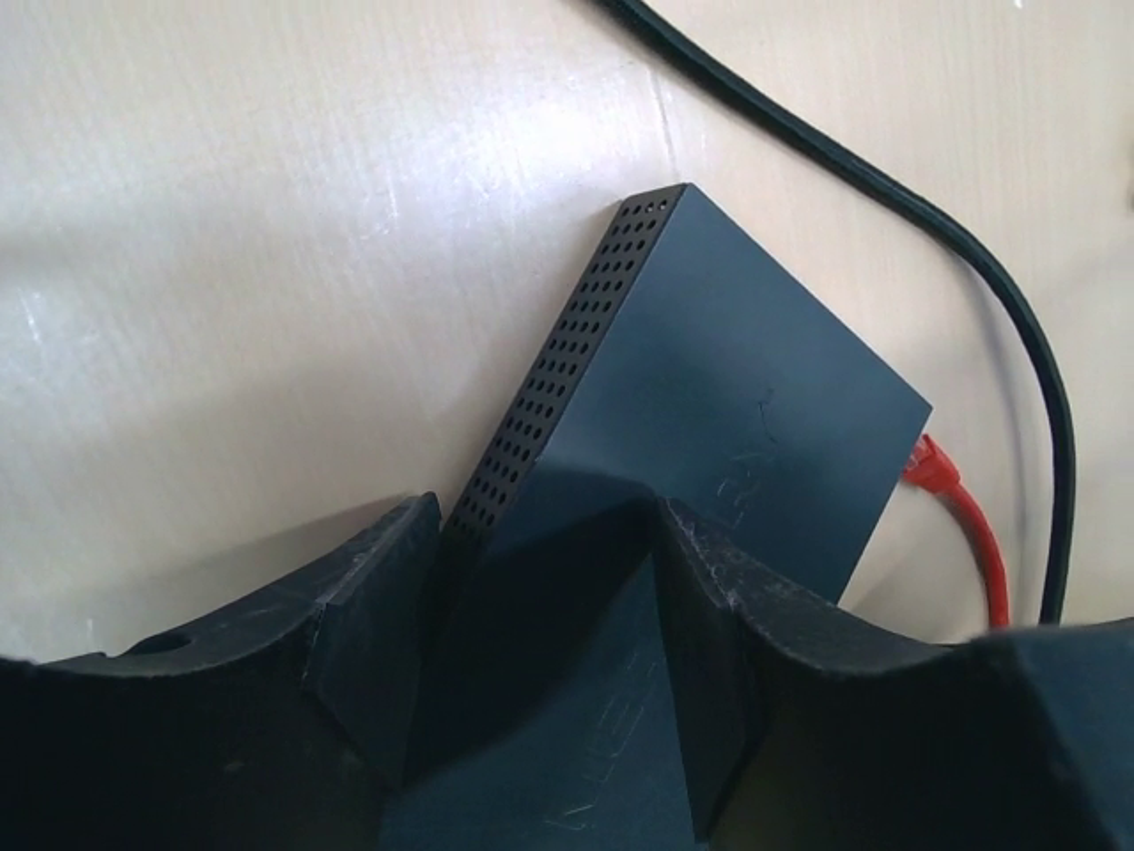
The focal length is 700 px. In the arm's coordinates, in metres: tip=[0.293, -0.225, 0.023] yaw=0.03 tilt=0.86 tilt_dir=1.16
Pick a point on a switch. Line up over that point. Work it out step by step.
Switch: at (727, 408)
Spot straight below the gripper: (544, 510)
Offset right in the image ≈ 0.038 m
Offset up in the image ≈ 0.022 m
Image right, in the arm's axes = (cos(yaw), sin(yaw)) = (cos(0.03), sin(0.03)) = (1.000, 0.030)
Image up, in the arm's axes = (-sin(yaw), cos(yaw)) = (-0.030, 1.000)
Move = offset right × image right + offset up × image up = 0.038 × (1.000, 0.030) + 0.022 × (-0.030, 1.000) = (0.037, 0.023) m
Target = tip + move = (0.293, -0.225) + (0.037, 0.023) = (0.330, -0.202) m
Length of the move = √(0.037² + 0.023²) = 0.044 m
Lined up to begin with (within 0.02 m)? 0.044 ≥ 0.02, so no
